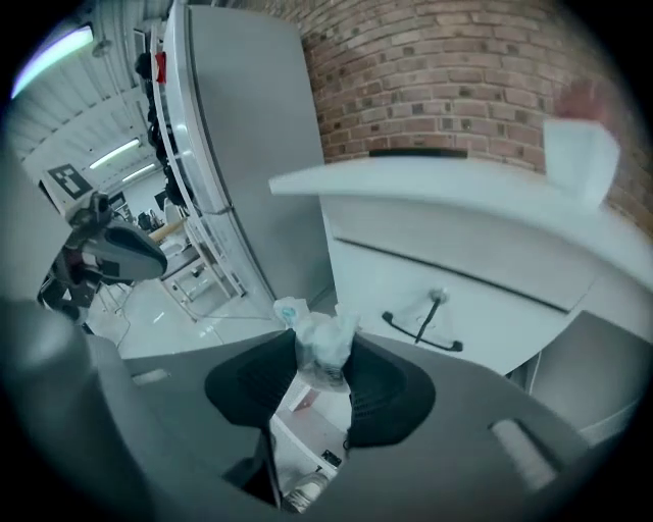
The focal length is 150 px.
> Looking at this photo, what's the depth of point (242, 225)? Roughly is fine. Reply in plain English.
Somewhere near 486 millimeters.
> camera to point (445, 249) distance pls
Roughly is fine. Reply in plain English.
It's 109 millimeters away.
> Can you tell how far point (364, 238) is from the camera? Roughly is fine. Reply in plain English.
That's 167 millimeters.
